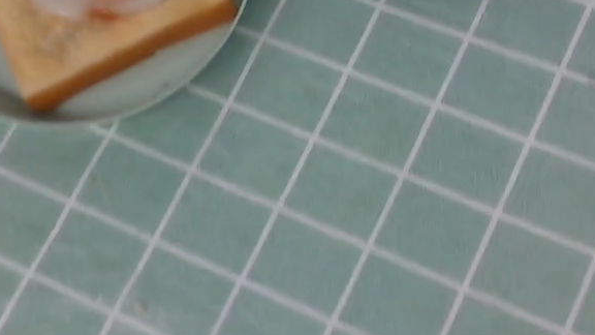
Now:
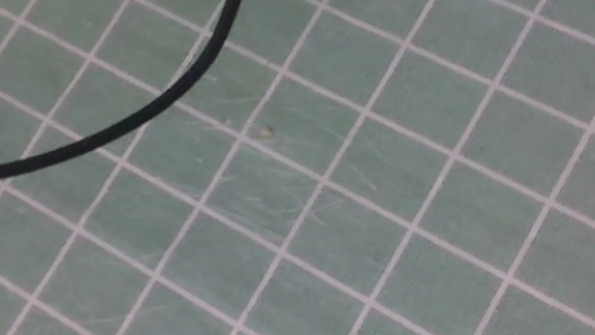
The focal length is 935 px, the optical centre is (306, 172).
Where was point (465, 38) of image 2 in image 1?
[336, 200]
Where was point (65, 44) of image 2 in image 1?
out of view
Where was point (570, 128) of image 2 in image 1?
[444, 290]
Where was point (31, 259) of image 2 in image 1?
out of view
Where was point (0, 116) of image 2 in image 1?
out of view
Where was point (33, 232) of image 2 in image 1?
out of view
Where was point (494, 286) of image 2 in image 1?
out of view
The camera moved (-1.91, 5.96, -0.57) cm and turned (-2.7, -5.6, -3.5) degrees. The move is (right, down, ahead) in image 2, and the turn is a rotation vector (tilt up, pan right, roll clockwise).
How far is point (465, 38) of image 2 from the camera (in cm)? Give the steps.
In image 1: (336, 200)
Lens distortion: small
Corrected for the turn = (336, 200) rotated by (2.7, 5.6, 3.5) degrees = (428, 161)
Parallax in y = 161 − 38 = 123 px
Pixels from centre = 161 − 172 = -11 px
Depth = (focal length × move down − pixels from centre × move ahead) / parallax = (935 × 5.96 − (-11) × (-0.57)) / 123 = (5572.6 − 6.27) / 123 = 5566.33 / 123 = 45.3 cm
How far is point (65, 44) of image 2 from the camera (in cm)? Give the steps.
In image 1: out of view, so can't triangulate
Depth by eye ≈ 50.5 cm
